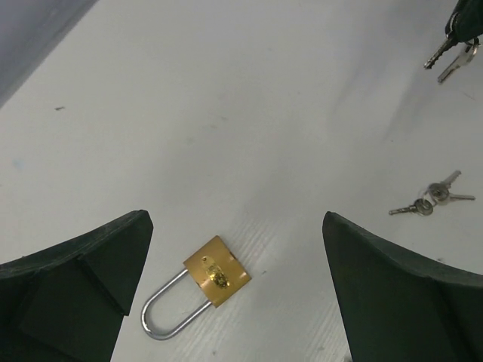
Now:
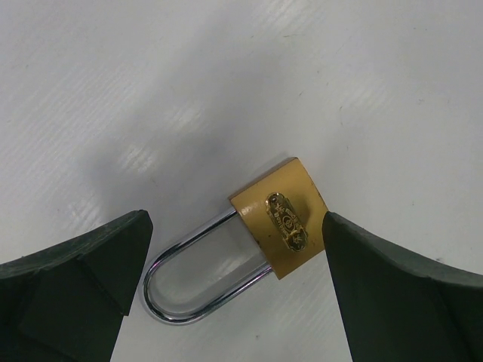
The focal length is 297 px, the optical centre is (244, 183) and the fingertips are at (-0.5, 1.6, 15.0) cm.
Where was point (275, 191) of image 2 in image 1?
[206, 254]
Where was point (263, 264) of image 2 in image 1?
[206, 300]
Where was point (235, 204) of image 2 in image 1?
[184, 264]
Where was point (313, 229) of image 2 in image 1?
[231, 275]
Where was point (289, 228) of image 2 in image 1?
[215, 274]
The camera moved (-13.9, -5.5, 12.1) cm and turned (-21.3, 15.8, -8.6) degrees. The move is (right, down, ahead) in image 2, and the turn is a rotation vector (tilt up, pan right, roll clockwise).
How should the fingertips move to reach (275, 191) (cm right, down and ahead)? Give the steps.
In image 1: (206, 254)
Lens distortion: small
With the camera's turn undone = (206, 254) rotated by (21.3, -15.8, 8.6) degrees = (115, 129)
Parallax in x = 115 - 275 = -160 px
Pixels from centre = 115 - 244 = -129 px
Depth = (focal length * move right - pixels from centre * move ahead) / parallax = (297 * (-13.9) - (-129) * 12.1) / (-160) = (-4128.3 - (-1560.9)) / (-160) = -2567.4 / (-160) = 16.0 cm
Right of the camera = (x - centre x) * depth / focal length = (275 - 244) * 16.0 / 297 = 1.7 cm
Down from the camera = (y - centre y) * depth / focal length = (191 - 183) * 16.0 / 297 = 0.4 cm
From the fingertips = (right, down, depth) - fingertips = (1.7, 0.4, 16.0) - (-0.5, 1.6, 15.0) = (2.2, -1.2, 1.0) cm
Between the fingers? no
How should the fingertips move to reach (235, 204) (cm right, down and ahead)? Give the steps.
In image 1: (184, 264)
Lens distortion: small
With the camera's turn undone = (184, 264) rotated by (21.3, -15.8, 8.6) degrees = (89, 136)
Parallax in x = 89 - 235 = -146 px
Pixels from centre = 89 - 244 = -155 px
Depth = (focal length * move right - pixels from centre * move ahead) / parallax = (297 * (-13.9) - (-155) * 12.1) / (-146) = (-4128.3 - (-1875.5)) / (-146) = -2252.8 / (-146) = 15.4 cm
Right of the camera = (x - centre x) * depth / focal length = (235 - 244) * 15.4 / 297 = -0.5 cm
Down from the camera = (y - centre y) * depth / focal length = (204 - 183) * 15.4 / 297 = 1.1 cm
From the fingertips = (right, down, depth) - fingertips = (-0.5, 1.1, 15.4) - (-0.5, 1.6, 15.0) = (0.0, -0.5, 0.4) cm
Between the fingers? maybe
